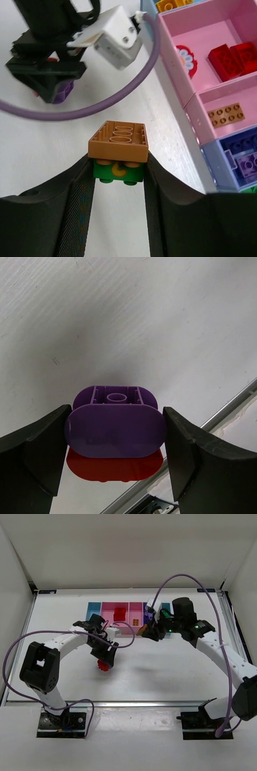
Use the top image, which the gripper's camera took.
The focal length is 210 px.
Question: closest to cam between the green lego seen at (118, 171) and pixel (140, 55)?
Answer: The green lego seen at (118, 171)

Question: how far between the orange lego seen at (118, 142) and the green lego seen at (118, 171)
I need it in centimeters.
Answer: 1.9 centimetres

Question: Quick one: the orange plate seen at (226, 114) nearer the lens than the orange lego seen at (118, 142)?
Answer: No

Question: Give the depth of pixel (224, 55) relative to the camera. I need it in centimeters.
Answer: 38.2 centimetres

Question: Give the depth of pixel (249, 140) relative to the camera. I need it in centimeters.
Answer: 34.0 centimetres

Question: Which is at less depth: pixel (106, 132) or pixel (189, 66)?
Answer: Pixel (106, 132)

